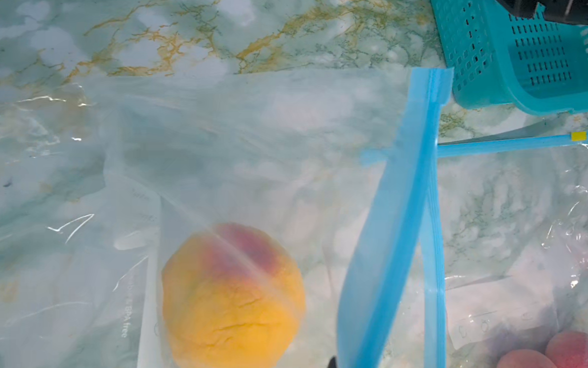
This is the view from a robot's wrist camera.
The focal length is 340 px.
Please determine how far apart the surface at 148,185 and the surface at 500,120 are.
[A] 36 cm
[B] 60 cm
[A]
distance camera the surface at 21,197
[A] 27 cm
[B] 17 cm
[A]
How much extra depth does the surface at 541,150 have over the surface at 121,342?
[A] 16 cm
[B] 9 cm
[B]
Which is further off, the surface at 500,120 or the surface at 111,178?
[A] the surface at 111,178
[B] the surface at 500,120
[B]
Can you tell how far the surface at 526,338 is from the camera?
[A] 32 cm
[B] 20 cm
[A]
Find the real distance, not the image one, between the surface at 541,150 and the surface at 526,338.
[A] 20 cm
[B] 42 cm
[A]
